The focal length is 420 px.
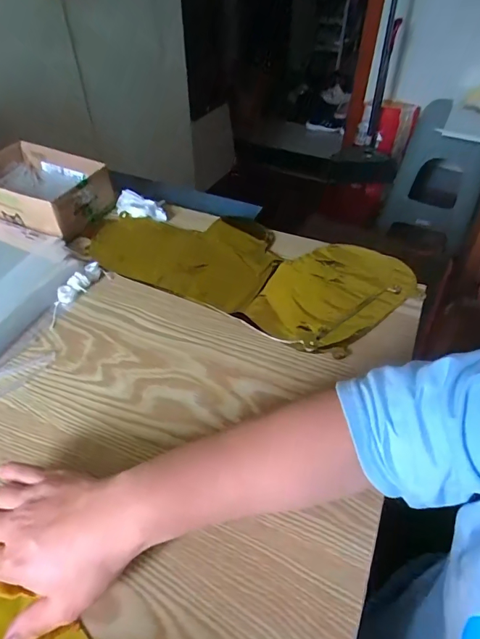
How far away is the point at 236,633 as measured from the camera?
0.296 metres

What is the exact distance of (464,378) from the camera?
27.0cm

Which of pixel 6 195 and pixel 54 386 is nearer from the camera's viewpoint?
pixel 54 386

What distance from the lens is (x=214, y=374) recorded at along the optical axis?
45.5cm

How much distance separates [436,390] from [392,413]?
0.110 ft

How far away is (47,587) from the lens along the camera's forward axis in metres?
0.276

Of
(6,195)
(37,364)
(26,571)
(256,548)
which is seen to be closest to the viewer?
(26,571)

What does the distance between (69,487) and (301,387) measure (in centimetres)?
24.1

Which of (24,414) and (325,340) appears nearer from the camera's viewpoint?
(24,414)

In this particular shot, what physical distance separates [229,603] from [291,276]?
1.242 feet

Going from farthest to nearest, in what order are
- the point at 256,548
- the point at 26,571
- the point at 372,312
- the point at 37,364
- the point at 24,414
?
1. the point at 372,312
2. the point at 37,364
3. the point at 24,414
4. the point at 256,548
5. the point at 26,571

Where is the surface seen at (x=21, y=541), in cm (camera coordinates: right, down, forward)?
(-14.8, 15.1, 28.1)

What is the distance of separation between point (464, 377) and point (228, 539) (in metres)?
0.221

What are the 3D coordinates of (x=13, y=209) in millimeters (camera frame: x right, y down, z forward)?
(-332, -161, 609)

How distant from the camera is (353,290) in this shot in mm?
548

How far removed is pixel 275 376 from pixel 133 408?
154mm

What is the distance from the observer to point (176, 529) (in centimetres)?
28.2

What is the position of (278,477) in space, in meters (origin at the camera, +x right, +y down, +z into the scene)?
(0.028, 0.112, 0.295)

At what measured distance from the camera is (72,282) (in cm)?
53.6

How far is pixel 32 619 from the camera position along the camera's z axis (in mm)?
282

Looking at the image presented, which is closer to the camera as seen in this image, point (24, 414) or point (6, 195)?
point (24, 414)

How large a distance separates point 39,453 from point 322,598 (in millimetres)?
274

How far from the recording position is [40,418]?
416mm
